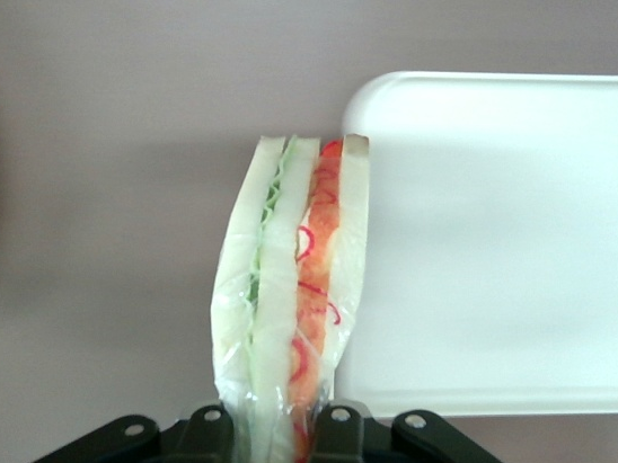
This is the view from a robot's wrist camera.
Q: Tell me how far into the scene the sandwich located at 292,302 sits, measured from the camera. Report lengths in cm. Just the number.
A: 12.6
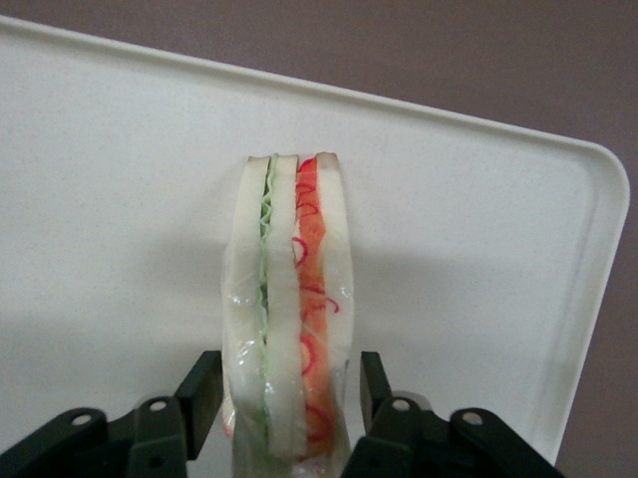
Q: Tell me how far into the scene the surface at 192,235 sits, measured from the camera. Report lengths in cm. Just the number.
A: 20.2
